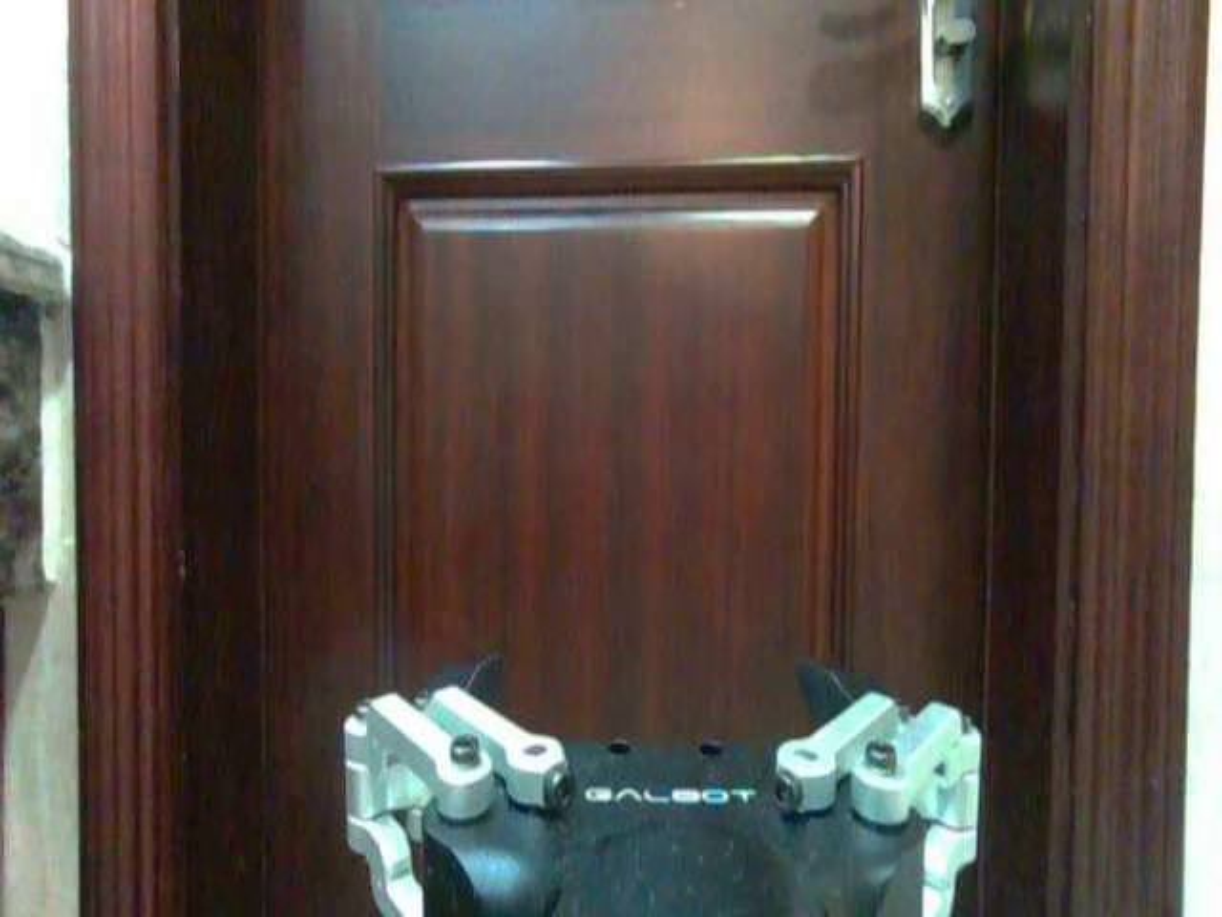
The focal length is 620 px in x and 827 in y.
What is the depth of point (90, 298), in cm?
48.8
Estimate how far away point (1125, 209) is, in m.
0.43
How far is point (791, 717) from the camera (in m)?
0.57
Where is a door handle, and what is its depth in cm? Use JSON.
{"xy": [944, 100], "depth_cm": 54.0}
